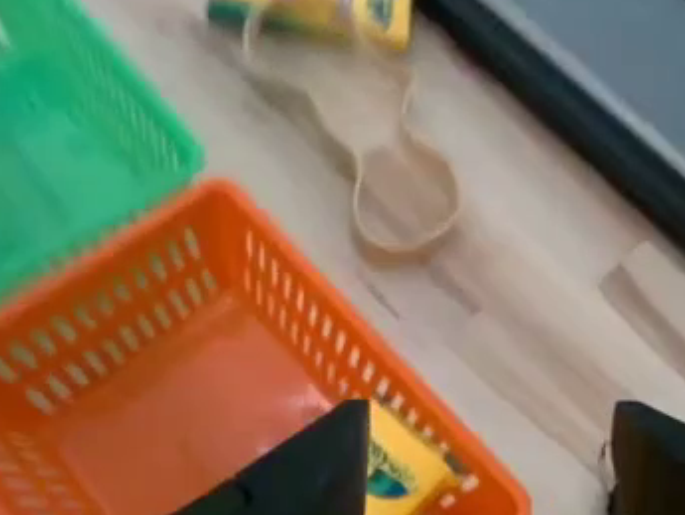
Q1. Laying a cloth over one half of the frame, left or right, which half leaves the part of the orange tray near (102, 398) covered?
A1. left

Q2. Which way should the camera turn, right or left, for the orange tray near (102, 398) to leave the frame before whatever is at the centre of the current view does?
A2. right

